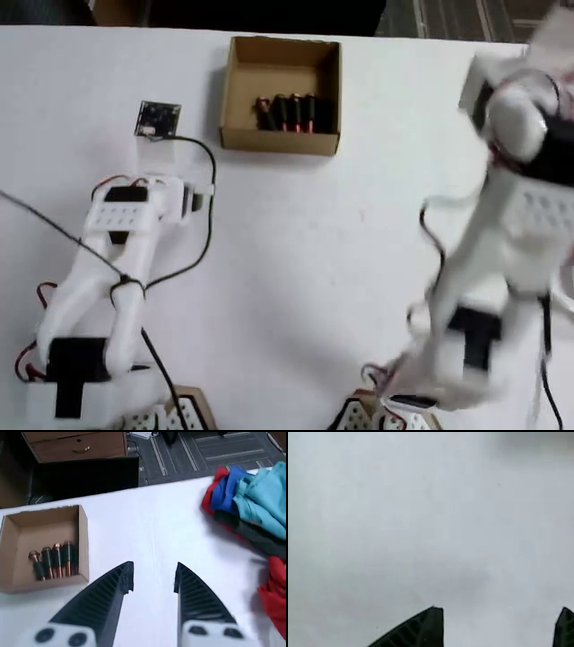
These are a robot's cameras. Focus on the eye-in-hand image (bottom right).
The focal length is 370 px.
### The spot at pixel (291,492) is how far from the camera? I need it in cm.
The spot at pixel (291,492) is at a depth of 17.7 cm.

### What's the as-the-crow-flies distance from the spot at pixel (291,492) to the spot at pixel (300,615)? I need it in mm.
The 3D distance between the spot at pixel (291,492) and the spot at pixel (300,615) comes to 56 mm.

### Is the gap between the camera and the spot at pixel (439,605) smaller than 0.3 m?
Yep

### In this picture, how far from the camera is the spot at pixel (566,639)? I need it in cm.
The spot at pixel (566,639) sits 10.6 cm from the camera.

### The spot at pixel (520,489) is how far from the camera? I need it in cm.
From where the picture was taken, the spot at pixel (520,489) is about 16.4 cm away.

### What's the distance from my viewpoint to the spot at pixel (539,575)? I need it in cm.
The spot at pixel (539,575) is at a depth of 15.8 cm.

